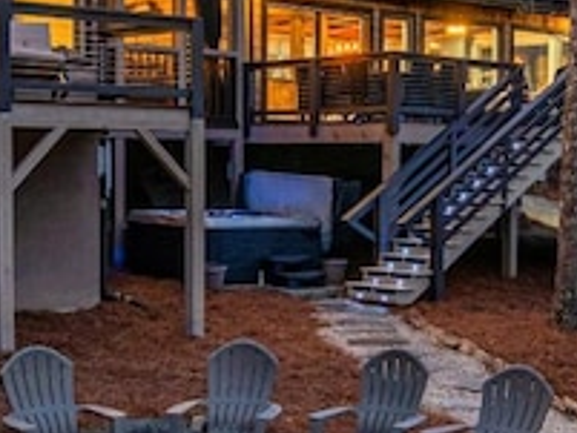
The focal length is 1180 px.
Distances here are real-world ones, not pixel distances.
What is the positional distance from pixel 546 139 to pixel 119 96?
21.8ft

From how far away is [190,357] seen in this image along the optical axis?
1087 centimetres

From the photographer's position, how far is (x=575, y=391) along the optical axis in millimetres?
9958

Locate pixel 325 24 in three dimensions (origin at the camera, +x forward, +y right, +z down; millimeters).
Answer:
(20130, 652, -3256)

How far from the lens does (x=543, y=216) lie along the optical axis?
20.2m

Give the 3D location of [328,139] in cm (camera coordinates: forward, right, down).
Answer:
(1675, 58, -109)

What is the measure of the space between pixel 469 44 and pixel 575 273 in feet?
36.5

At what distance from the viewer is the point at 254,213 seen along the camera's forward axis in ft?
53.7

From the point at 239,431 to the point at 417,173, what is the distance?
26.7 ft

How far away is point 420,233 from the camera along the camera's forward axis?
1520 cm

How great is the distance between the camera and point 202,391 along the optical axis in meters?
9.54

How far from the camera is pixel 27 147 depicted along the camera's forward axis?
12.5m

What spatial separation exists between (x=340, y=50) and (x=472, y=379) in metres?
10.8

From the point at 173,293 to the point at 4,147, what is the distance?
12.8 feet

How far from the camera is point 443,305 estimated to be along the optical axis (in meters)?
14.0

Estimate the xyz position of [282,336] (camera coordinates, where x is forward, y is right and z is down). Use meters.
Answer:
(11.75, -0.04, 1.19)

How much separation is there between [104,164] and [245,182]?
2.28 metres

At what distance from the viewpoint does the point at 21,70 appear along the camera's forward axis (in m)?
11.2
